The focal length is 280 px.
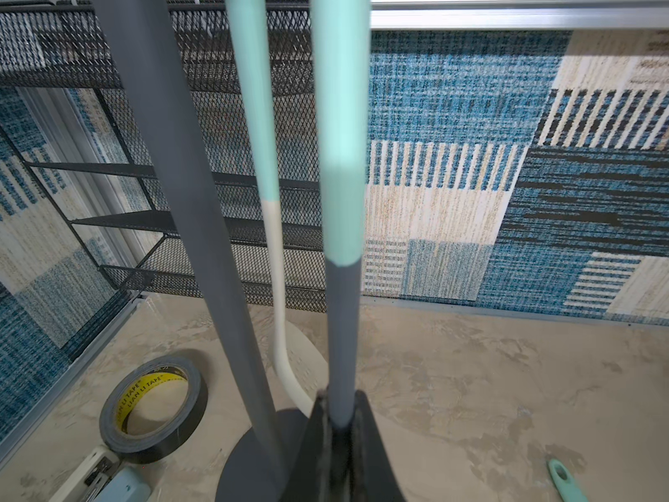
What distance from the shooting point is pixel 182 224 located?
0.366ft

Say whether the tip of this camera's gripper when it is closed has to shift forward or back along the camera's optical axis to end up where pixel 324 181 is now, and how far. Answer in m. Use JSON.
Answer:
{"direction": "back", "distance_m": 0.043}

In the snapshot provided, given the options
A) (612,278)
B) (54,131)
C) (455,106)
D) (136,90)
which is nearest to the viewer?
(136,90)

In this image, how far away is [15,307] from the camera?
38.9cm

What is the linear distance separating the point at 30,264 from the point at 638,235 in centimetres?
85.9

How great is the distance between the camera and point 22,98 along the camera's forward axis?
37.2 centimetres

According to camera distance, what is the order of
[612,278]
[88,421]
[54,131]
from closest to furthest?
[88,421], [54,131], [612,278]

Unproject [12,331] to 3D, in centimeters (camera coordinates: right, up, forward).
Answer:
(-42.8, -10.1, 38.7)

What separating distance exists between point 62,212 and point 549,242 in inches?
29.05

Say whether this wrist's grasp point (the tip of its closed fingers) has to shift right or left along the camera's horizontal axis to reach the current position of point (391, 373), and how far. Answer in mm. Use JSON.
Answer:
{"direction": "right", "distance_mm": 76}

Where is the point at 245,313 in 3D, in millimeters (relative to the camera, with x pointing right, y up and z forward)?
(-47, -30, 150)

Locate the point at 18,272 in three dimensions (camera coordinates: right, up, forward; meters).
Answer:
(-0.424, -0.027, 0.390)

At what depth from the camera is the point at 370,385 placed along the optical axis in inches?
14.92

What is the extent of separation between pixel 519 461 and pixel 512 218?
285 mm

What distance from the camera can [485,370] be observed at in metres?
0.391

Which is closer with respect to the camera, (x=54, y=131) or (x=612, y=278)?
(x=54, y=131)

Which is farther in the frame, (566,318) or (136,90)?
(566,318)

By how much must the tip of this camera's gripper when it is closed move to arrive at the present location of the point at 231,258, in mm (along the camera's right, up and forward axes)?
(-50, 45, 35)

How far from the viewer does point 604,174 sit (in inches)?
13.90

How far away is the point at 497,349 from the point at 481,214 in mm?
189

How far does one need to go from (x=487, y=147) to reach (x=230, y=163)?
1.180 ft

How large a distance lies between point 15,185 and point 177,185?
1.500 ft

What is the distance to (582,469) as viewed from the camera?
305 millimetres

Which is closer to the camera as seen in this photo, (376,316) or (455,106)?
(455,106)

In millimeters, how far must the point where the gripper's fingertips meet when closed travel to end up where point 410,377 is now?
326

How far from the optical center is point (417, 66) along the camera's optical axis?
31.5 centimetres

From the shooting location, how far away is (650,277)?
0.423 m
